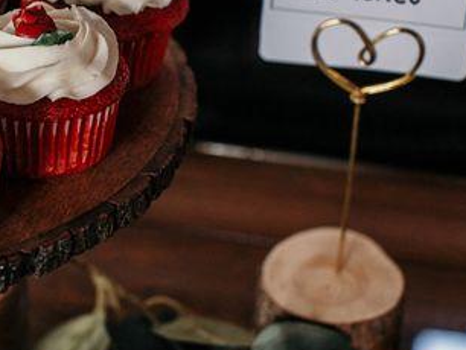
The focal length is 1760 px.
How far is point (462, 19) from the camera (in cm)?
65.2
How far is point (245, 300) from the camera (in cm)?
74.3
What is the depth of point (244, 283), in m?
0.752
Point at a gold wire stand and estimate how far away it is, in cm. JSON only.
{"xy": [360, 96], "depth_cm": 67.4}
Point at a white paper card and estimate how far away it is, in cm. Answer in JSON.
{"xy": [370, 3], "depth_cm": 65.9}
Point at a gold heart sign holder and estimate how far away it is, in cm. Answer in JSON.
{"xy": [341, 253], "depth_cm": 70.2}
